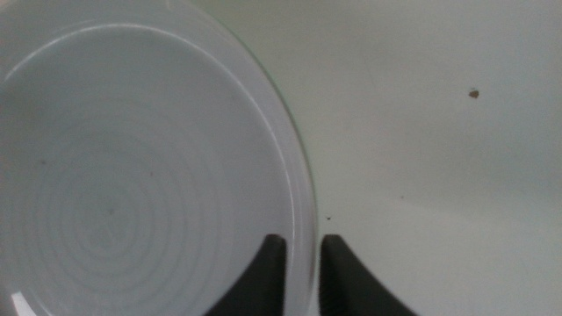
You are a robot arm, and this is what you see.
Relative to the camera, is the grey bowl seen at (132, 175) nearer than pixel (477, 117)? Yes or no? no
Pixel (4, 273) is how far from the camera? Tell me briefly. The scene depth at pixel (4, 273) is 191 millimeters.
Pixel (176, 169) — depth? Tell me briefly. Looking through the camera, pixel (176, 169) is about 168 millimeters away.
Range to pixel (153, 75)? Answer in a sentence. The distance between the camera and pixel (153, 75) comes out to 169 millimeters.
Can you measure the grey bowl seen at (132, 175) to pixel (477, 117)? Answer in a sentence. The real-world distance between the grey bowl seen at (132, 175) and pixel (477, 117) is approximately 141 millimeters.
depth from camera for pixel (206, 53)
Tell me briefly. The distance from the camera to pixel (206, 53) is 163 millimeters.
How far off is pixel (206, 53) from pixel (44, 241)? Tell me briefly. Between pixel (44, 241) and pixel (206, 53), the distance is 116 millimeters.
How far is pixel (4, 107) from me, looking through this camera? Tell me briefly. The camera is separated from pixel (4, 107) by 187 millimeters.
